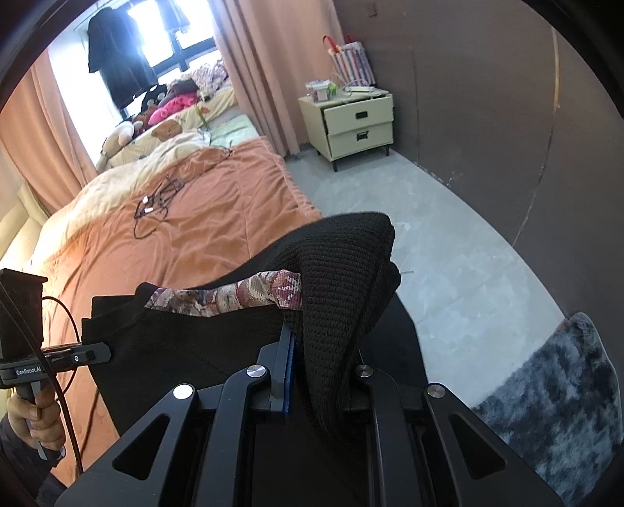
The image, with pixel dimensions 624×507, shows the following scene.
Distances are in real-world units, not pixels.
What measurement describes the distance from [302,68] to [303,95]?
0.187 meters

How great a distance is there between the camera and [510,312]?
0.623 meters

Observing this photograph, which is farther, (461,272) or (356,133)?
(356,133)

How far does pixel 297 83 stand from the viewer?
1.242 meters

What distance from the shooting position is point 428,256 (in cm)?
86.5

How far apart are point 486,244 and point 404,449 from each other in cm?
107.2

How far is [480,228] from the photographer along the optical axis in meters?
0.893

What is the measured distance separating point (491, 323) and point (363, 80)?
150.1 cm

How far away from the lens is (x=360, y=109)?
1.147 m

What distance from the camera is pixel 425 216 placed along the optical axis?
39.62 inches

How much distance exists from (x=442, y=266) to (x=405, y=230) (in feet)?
0.769

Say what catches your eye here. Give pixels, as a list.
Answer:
- shaggy grey rug (546, 397)
- floral band (233, 296)
- dark cable (155, 203)
- cream nightstand (355, 124)

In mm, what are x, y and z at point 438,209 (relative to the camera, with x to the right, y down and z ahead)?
(603, -246, 1018)

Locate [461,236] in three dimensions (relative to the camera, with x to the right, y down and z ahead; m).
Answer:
(0.644, -0.111, 0.890)

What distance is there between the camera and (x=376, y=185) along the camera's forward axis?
121.3 centimetres

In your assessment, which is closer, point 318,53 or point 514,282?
point 514,282

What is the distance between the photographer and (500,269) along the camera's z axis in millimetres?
739

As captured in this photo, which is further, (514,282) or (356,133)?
(356,133)
